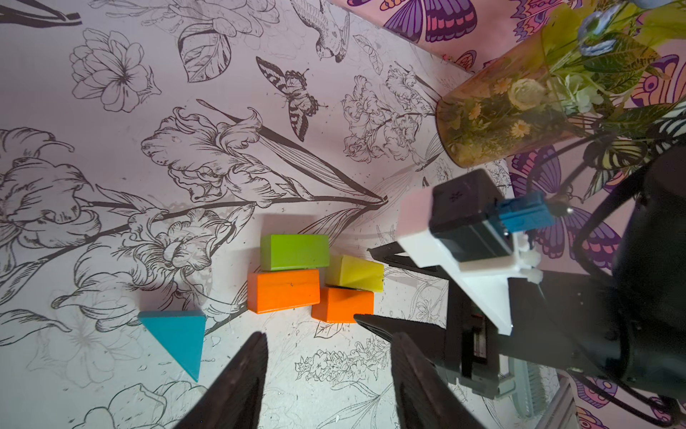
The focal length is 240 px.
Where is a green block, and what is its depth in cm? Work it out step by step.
Position in the image: (298, 251)
Edge pixels: (260, 252), (328, 252)
Span in the image = 328 - 260 = 68 px
Physical span: about 6.5 cm
Depth = focal length * physical span / span in the image = 240 * 6.5 / 68 = 22.9 cm
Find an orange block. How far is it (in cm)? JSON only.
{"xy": [279, 289], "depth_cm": 20.8}
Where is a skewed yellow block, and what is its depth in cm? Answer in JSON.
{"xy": [353, 273], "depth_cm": 25.3}
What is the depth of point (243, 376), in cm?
7.0
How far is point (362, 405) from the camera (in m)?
0.263
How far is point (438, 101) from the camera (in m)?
0.474
